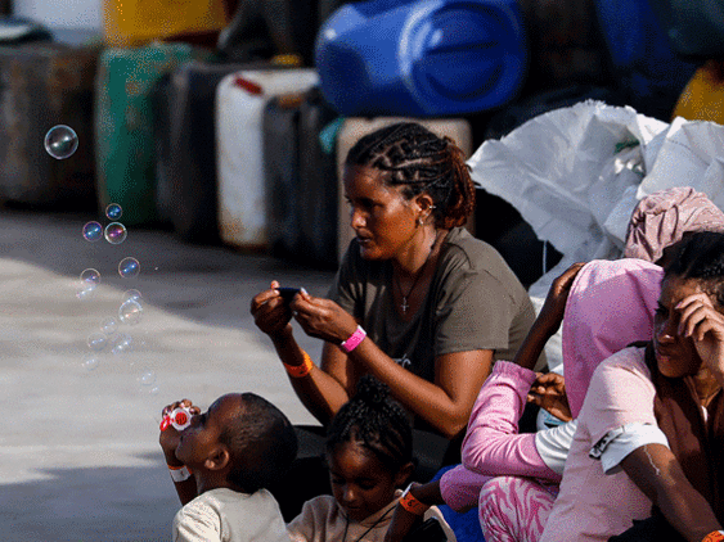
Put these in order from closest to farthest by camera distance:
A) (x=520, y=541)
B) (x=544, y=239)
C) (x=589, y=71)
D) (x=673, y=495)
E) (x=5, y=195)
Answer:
1. (x=673, y=495)
2. (x=520, y=541)
3. (x=544, y=239)
4. (x=589, y=71)
5. (x=5, y=195)

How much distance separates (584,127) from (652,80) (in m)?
2.35

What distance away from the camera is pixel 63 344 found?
11.3 m

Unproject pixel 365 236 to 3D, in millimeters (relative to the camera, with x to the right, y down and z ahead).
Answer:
(8, -73, 5813)

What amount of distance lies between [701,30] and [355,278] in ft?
9.08

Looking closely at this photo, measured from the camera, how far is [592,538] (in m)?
4.03

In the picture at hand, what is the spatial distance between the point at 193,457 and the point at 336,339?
1.86 ft

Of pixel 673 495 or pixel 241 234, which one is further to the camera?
pixel 241 234

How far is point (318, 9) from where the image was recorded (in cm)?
1592

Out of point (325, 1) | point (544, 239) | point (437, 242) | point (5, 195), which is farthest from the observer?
point (5, 195)

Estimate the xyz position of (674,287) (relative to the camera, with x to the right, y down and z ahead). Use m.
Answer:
(0.44, 0.02, 3.86)

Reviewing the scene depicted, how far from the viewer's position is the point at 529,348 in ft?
15.8

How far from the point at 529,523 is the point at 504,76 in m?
7.71

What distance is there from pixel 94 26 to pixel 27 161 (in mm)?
2723

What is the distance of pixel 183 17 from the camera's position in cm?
1801

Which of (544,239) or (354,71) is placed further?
(354,71)

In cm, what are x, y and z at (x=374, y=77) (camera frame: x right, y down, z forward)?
(6, -85, 1199)

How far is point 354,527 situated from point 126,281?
8.94m

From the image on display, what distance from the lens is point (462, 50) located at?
39.2ft

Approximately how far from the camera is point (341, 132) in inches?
500

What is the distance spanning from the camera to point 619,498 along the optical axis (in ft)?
13.2

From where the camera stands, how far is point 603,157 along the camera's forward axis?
7.97 metres

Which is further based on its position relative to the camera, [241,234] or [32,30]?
[32,30]
